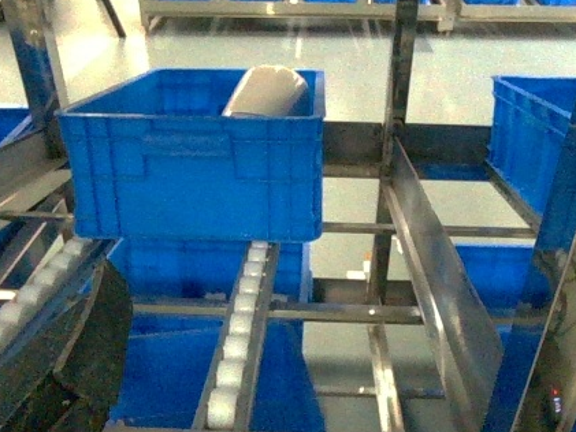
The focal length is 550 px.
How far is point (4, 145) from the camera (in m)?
0.914
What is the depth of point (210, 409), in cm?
44.1
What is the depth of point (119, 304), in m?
0.093
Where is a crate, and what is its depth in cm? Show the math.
Location: (164, 167)
Opposite edges: (68, 152), (322, 156)
Size in the image = √((322 − 68)² + (156 − 152)²) = 254 px
Physical size ≈ 30.3 cm
Depth = focal length × physical size / size in the image = 550 × 30.3 / 254 = 65.6 cm
